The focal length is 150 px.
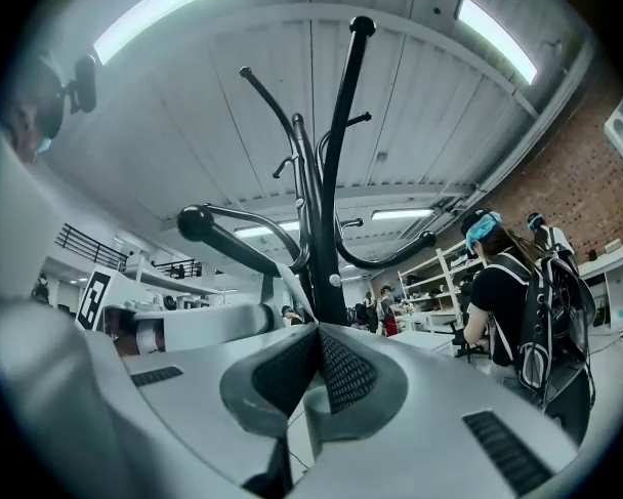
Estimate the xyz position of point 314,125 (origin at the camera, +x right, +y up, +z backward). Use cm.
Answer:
(1.5, 120.9, -126.3)

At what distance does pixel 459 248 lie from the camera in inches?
96.34

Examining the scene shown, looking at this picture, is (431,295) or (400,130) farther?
(431,295)

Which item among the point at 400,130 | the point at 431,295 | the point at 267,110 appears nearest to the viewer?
the point at 267,110

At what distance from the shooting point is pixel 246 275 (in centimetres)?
386.7

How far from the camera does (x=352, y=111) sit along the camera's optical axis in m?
1.13

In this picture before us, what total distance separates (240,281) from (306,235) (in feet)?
14.18

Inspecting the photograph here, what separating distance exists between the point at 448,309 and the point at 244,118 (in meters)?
5.02

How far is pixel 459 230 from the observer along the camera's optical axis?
259.9 cm

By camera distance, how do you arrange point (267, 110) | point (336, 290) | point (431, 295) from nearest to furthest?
point (336, 290), point (267, 110), point (431, 295)

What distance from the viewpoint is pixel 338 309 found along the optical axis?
0.14 metres

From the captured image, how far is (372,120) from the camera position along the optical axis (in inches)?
47.83

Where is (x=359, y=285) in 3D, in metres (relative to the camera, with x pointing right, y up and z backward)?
(1.487, -1.131, -4.648)

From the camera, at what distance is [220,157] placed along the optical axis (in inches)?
55.93

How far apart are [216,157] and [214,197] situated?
689mm

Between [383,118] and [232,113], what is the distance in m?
1.46

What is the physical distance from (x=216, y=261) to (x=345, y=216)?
322.5cm

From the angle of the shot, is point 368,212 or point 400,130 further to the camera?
point 368,212

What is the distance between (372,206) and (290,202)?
1.47 m

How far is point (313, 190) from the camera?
185mm

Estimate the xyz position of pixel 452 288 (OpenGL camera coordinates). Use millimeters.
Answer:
(2940, -837, -2492)

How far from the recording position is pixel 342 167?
1.80 meters

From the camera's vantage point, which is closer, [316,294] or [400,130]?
[316,294]
